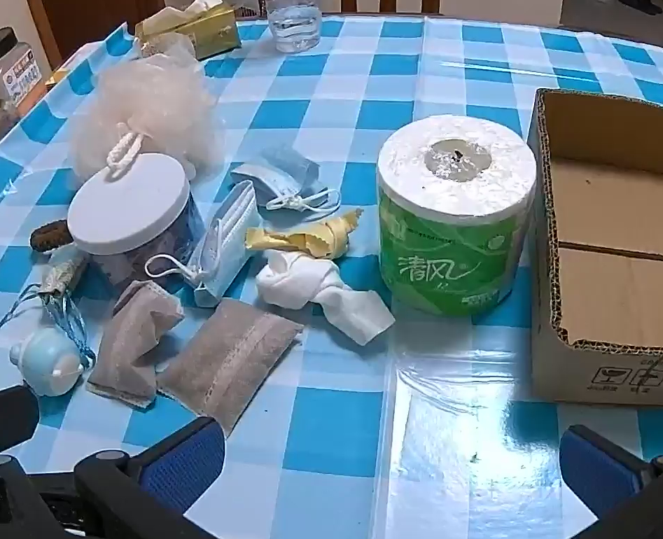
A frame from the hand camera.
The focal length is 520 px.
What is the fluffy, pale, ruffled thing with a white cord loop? A bath puff (shower loofah).
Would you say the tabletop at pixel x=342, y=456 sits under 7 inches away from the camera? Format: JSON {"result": false}
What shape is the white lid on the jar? The jar's white lid is round.
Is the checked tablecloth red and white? No, it's blue and white.
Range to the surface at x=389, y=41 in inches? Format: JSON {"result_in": 25.2}
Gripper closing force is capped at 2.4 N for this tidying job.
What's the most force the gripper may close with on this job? 2.4 N
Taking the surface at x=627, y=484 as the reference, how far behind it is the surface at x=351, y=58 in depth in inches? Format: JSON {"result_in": 21.1}
